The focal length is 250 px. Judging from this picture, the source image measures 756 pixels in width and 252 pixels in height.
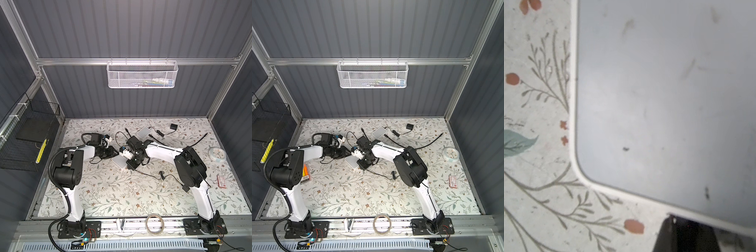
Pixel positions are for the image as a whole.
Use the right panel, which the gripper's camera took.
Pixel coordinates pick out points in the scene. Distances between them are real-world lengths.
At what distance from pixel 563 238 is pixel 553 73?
7.4cm

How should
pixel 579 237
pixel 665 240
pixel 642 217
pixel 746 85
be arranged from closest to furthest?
pixel 746 85, pixel 665 240, pixel 642 217, pixel 579 237

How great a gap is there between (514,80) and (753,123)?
4.30 inches

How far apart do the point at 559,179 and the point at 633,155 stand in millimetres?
61

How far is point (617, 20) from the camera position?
0.248ft

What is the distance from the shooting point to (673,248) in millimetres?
80

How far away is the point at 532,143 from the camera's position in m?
0.133

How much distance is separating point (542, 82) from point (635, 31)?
0.203ft

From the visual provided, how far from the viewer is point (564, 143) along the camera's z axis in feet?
0.406

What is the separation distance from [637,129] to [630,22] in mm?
30

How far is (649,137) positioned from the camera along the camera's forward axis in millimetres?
77

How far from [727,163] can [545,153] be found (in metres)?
0.090

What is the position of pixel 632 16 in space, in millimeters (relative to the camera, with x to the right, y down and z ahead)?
(1, -31, 73)

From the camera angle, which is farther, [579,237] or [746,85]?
[579,237]

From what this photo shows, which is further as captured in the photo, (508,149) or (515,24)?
(508,149)

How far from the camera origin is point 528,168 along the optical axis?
138mm

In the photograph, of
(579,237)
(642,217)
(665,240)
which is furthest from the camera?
(579,237)

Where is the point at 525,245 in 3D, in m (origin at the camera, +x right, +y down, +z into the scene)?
(-0.050, 0.055, 0.152)

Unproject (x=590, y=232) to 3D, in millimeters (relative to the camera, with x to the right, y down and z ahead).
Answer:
(-16, 44, 129)

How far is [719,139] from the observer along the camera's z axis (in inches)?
2.61

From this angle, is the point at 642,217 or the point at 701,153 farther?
the point at 642,217

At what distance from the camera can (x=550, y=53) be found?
0.378 ft

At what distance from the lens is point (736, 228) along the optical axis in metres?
0.070
